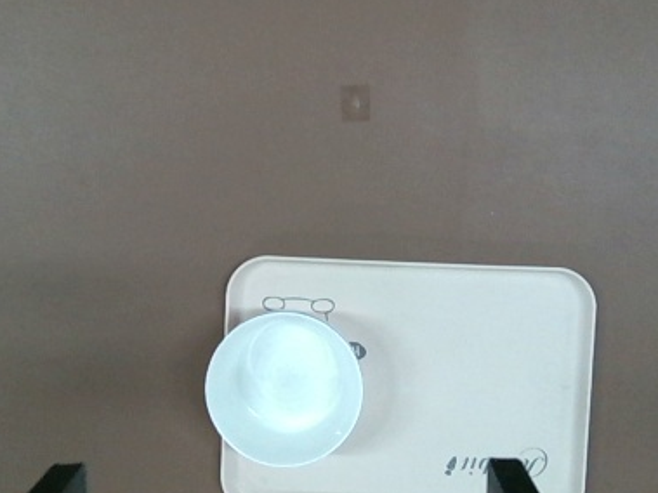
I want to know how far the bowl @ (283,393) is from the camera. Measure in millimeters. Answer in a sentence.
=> The camera is separated from the bowl @ (283,393) by 555 millimeters.
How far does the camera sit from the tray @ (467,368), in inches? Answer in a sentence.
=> Looking through the camera, the tray @ (467,368) is about 22.4 inches away.
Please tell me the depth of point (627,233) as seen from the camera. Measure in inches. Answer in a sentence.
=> Relative to the camera, point (627,233) sits at a depth of 22.1 inches.
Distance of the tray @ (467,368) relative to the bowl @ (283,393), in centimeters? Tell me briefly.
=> Straight-line distance, the bowl @ (283,393) to the tray @ (467,368): 15.5 centimeters.
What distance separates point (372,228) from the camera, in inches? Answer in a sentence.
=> The distance between the lens and point (372,228) is 22.1 inches.
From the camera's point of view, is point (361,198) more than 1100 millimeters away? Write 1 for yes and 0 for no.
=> 0
